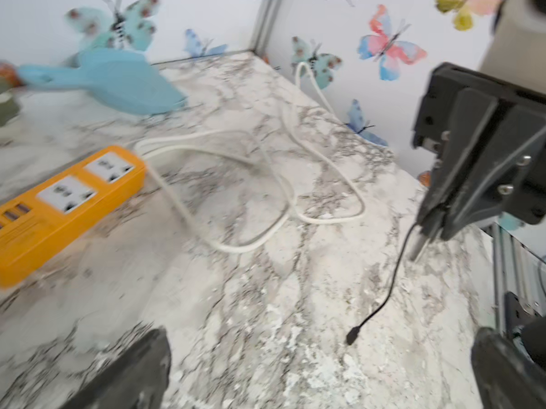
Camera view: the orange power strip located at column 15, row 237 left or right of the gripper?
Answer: Left.
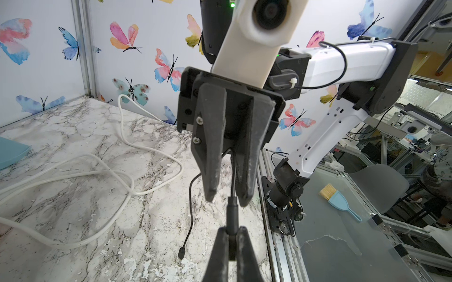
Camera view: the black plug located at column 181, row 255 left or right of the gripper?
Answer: Left.
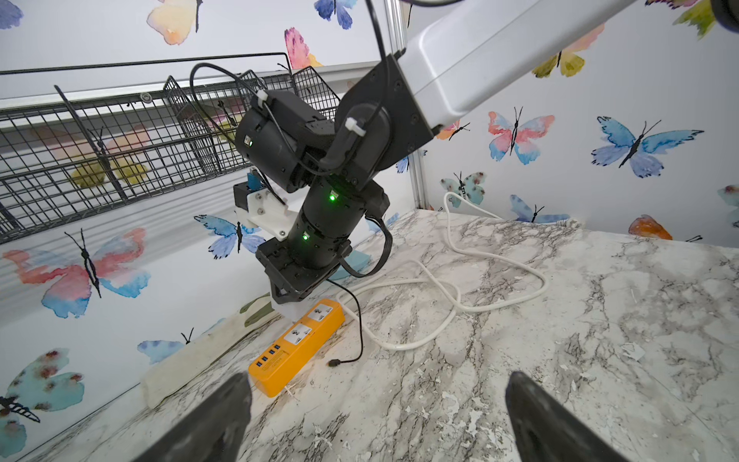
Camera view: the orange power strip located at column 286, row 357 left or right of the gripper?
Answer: Left.
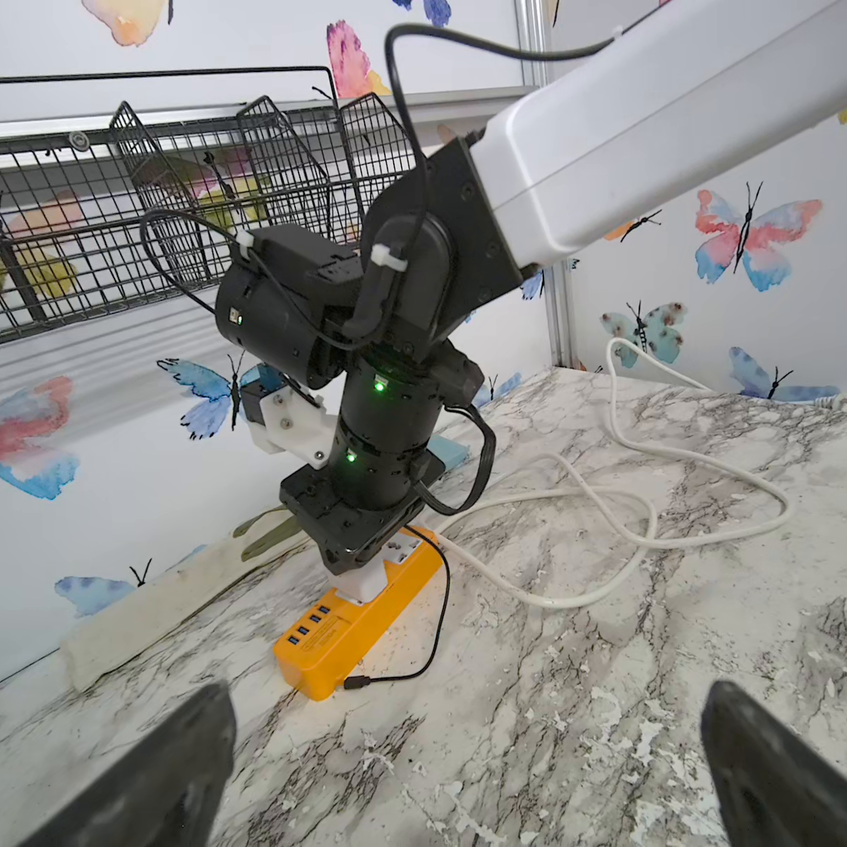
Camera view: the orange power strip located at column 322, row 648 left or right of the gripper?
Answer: Left.
